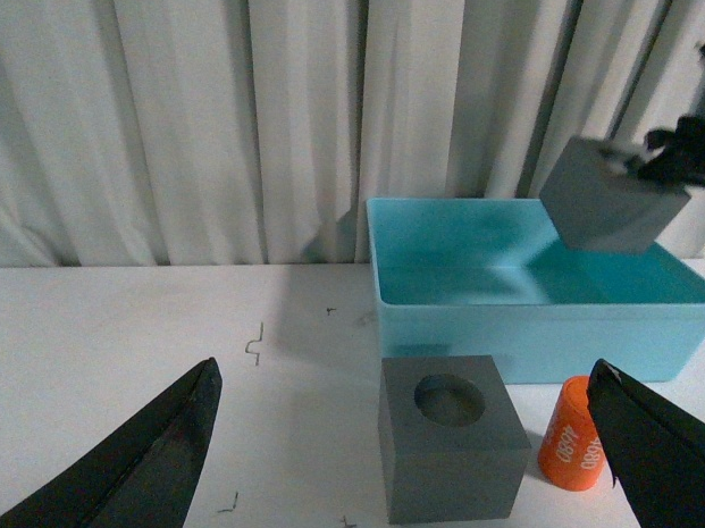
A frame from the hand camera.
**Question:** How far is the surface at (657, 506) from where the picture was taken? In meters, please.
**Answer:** 0.080 meters

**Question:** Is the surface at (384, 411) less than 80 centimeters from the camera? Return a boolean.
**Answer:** True

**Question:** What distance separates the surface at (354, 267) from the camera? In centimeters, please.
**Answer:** 63.5 centimeters

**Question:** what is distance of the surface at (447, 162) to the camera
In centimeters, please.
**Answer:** 56.1 centimeters

